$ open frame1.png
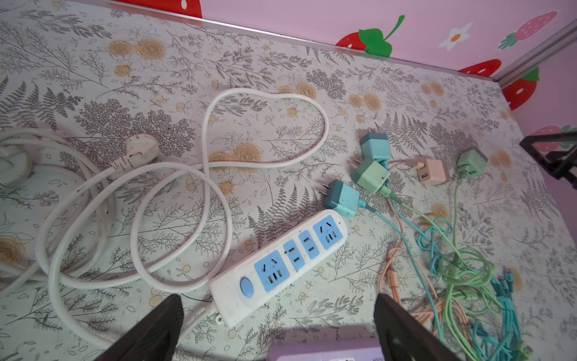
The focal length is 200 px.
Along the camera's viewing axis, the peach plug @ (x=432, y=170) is 36 centimeters out.
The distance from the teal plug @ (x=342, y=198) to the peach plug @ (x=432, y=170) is 19 centimeters.
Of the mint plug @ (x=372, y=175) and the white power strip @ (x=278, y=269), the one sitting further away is the mint plug.
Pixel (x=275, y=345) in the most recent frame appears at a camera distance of 24 centimeters.
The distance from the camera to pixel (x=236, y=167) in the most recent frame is 29 centimeters.
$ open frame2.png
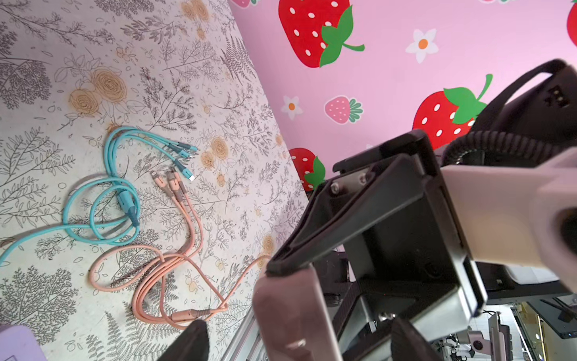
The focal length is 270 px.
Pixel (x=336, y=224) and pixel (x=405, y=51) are 58 centimeters apart.
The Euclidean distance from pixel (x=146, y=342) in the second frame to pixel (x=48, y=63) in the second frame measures 29 centimeters.
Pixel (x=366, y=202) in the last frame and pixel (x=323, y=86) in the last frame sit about 59 centimeters from each other.
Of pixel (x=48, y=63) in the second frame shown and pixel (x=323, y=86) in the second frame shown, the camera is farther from pixel (x=323, y=86) in the second frame shown.
